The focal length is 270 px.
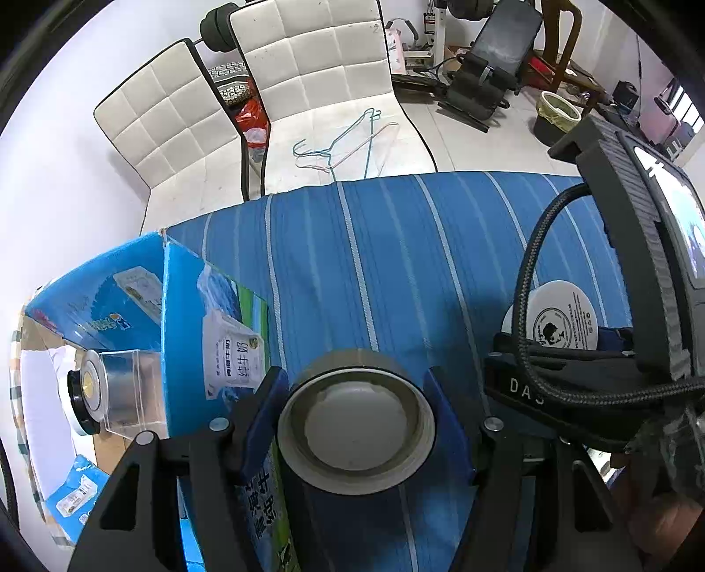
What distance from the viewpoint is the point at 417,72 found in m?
1.258

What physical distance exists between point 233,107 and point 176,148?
0.633m

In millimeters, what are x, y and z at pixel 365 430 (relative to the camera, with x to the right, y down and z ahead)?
(5, 50, 95)

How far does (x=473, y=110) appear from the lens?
103.7 centimetres

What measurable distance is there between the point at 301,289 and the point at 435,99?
1.625 meters

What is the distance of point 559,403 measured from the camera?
0.069 m

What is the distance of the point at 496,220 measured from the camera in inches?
7.74

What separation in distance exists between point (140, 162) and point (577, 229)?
1.118 metres

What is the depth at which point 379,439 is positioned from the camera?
0.311 ft

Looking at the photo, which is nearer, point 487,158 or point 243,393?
point 243,393

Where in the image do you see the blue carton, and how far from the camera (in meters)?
[185,308], 0.100 meters

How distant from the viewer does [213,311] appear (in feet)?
0.399

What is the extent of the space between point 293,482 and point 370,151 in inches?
26.70

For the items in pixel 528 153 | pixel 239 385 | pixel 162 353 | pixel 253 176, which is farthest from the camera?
pixel 528 153

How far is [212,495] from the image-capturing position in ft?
0.149

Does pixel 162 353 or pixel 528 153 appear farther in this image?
pixel 528 153

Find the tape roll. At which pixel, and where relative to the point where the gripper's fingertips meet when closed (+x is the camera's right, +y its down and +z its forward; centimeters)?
(357, 423), offset (0.2, 1.3, -3.5)

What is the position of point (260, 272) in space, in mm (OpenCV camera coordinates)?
(-76, -22, 210)

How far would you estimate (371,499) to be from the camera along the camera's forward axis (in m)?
0.157
